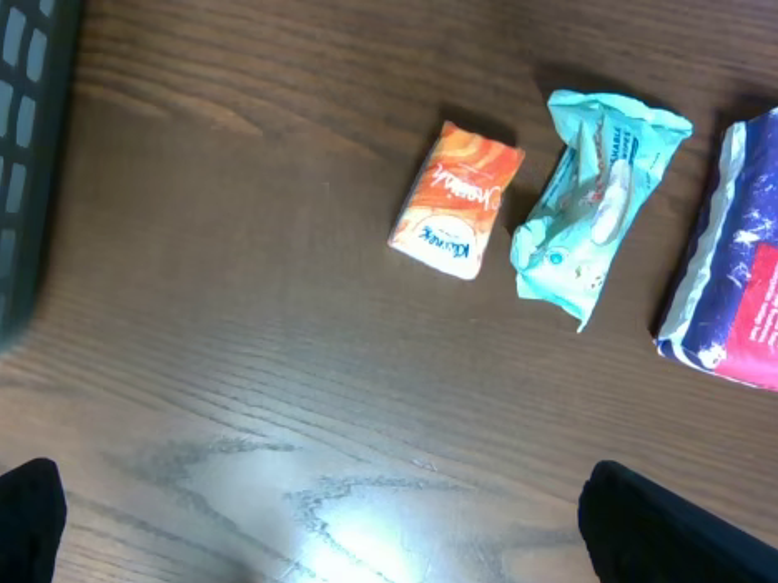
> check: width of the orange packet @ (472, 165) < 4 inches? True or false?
true
